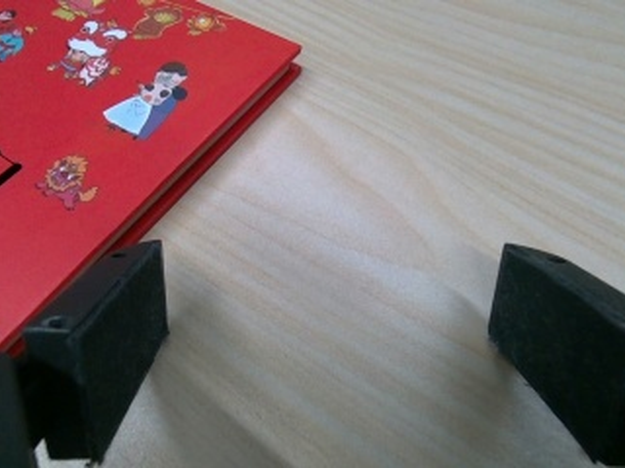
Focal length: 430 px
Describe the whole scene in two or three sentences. A red book with small cartoon characters on its cover lies at the upper left of a pale wood-grain surface. Two dark gripper jaws reach in from the lower left and the right, with nothing held between them. The rest of the surface in view is bare.
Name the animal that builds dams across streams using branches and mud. The beaver
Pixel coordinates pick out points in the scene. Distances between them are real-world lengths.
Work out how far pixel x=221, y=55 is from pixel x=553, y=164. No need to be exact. 11 centimeters
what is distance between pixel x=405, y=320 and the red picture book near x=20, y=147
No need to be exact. 11 centimeters
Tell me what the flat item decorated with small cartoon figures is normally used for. Reading or looking through
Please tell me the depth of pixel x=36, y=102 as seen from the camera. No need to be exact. 12 centimeters
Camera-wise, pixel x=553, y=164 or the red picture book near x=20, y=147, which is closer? the red picture book near x=20, y=147
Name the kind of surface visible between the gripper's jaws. A light wood-grain tabletop
